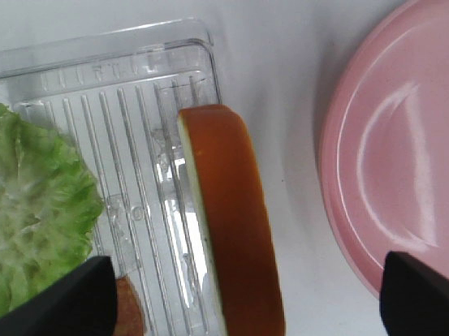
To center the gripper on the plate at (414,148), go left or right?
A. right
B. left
A
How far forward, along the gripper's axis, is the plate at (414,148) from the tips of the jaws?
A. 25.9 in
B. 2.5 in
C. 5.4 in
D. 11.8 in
C
